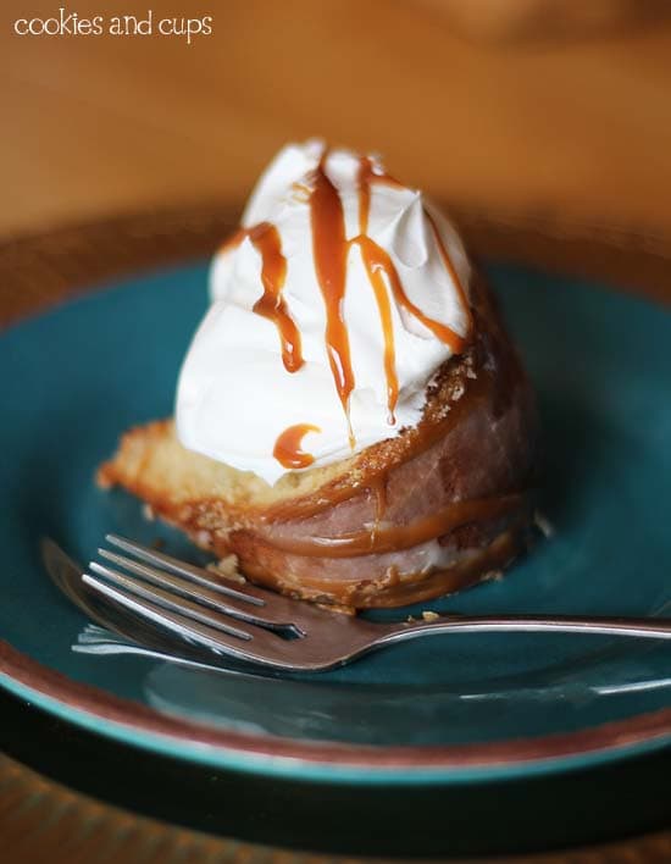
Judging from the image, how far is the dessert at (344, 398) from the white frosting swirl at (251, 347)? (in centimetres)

2.8cm

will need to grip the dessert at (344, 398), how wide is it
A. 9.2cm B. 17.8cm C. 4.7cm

A. 9.2cm

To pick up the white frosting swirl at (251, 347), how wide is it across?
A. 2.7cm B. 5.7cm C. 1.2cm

B. 5.7cm

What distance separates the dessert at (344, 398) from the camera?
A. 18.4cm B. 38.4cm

B. 38.4cm

